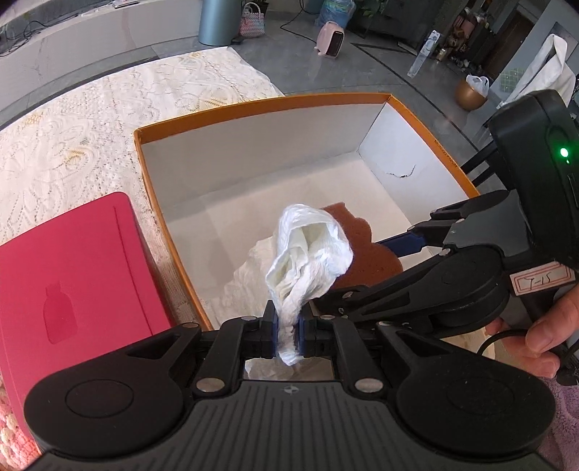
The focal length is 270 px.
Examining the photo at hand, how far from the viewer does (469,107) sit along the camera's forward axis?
1.727 metres

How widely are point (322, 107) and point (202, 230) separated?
165mm

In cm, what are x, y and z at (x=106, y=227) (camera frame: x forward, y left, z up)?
(10.7, 8.8, 0.7)

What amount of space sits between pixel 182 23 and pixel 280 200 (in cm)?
158.5

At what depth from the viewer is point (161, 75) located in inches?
13.83

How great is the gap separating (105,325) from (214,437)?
7.8cm

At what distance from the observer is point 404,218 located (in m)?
0.336

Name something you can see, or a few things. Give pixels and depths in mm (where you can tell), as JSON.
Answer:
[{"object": "sponge", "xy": [369, 250]}, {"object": "crumpled white tissue", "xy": [311, 254], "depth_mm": 131}, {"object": "orange-rimmed white box", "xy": [253, 103], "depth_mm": 189}, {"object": "pale lace cloth", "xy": [72, 127]}, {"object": "red flat case", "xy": [69, 275], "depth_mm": 91}]

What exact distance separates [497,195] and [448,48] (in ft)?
13.560

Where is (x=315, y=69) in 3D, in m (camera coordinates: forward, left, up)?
(1.327, -0.139, 0.988)

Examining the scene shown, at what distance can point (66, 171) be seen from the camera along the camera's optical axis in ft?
0.760

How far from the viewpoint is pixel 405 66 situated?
6.125ft

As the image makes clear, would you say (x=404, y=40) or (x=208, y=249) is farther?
(x=404, y=40)

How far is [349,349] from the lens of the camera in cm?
7.7

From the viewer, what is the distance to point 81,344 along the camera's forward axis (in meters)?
0.081

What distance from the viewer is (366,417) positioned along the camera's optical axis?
0.048m

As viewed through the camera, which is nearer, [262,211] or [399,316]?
[399,316]

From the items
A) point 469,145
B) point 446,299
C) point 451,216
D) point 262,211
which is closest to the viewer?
point 446,299
